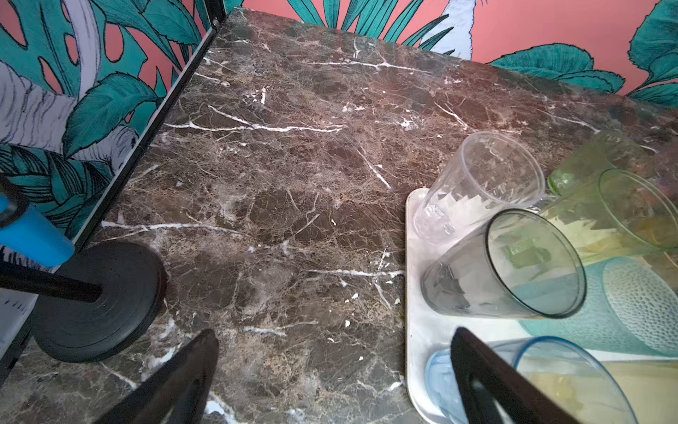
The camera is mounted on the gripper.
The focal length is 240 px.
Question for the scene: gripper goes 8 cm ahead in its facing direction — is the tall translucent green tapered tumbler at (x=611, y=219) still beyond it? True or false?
True.
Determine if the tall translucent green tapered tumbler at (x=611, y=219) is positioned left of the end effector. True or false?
False.
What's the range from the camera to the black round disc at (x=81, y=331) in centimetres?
23.3
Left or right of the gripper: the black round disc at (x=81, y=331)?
left
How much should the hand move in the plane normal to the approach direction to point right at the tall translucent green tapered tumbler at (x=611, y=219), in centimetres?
right by 26.4, down by 2.5
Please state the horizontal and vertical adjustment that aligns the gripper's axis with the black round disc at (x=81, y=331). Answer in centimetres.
left by 24.6, down by 12.1
